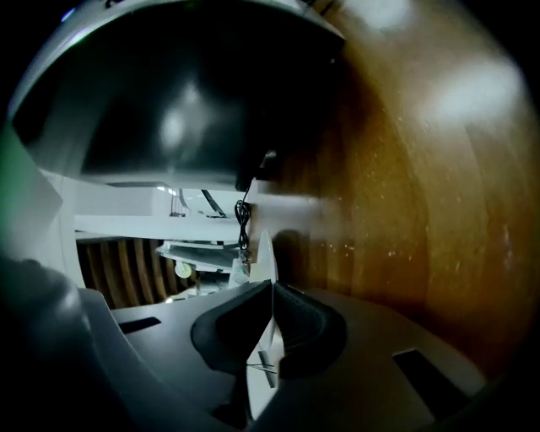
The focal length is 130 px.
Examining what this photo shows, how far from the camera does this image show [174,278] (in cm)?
276.9

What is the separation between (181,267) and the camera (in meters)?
1.087

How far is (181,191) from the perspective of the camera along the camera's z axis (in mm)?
1415

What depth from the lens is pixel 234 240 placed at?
1.356 meters

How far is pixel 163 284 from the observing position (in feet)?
7.929

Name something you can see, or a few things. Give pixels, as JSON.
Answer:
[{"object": "plate", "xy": [262, 253]}]
